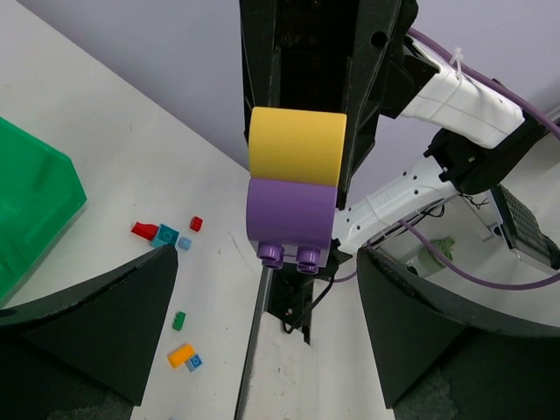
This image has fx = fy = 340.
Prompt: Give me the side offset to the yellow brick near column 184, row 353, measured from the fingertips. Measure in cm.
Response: Left: 11.6cm.

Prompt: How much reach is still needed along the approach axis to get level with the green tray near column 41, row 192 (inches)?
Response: 8.2in.

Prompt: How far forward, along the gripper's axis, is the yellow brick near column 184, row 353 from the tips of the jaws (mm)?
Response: 55mm.

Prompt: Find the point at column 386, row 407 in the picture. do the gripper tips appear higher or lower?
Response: Higher.

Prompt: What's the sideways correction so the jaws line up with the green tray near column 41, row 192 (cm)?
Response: Left: 29.9cm.

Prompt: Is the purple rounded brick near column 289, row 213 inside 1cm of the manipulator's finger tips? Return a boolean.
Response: False

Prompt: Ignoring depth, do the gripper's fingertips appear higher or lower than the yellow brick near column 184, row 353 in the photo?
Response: Higher.

